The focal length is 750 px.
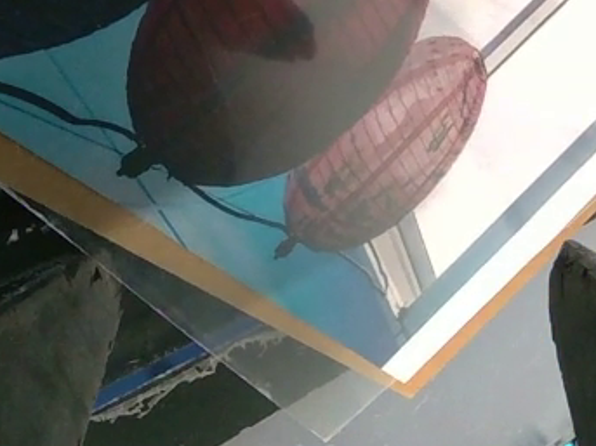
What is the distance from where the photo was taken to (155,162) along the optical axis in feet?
0.44

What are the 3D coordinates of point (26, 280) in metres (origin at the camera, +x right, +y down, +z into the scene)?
(-0.041, 0.008, 0.118)

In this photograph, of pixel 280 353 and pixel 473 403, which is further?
pixel 473 403

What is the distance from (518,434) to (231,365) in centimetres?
37.3

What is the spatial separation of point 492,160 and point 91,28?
0.13m

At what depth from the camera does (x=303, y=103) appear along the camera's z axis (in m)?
0.14

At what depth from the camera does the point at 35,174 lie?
121 millimetres

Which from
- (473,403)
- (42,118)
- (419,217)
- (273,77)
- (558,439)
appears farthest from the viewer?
(558,439)

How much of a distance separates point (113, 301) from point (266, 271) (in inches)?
1.45

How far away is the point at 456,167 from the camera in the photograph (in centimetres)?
19.6

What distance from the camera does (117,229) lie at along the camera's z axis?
0.459ft

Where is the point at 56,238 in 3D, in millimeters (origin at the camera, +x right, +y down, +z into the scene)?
(-42, 2, 137)

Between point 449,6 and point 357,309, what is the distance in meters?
0.10

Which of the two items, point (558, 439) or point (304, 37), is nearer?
point (304, 37)

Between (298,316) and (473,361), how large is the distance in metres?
0.17

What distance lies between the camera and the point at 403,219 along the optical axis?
0.20 m

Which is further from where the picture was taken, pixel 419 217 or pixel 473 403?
pixel 473 403

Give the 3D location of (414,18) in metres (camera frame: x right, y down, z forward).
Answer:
(0.023, -0.041, 0.146)

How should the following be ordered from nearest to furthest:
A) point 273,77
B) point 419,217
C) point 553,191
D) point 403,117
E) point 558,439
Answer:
point 273,77 → point 403,117 → point 419,217 → point 553,191 → point 558,439

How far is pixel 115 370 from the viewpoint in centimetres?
17.5

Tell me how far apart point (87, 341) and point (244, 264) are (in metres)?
0.04

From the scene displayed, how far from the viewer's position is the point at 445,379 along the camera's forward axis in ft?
1.10

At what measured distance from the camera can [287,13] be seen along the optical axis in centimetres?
12.6
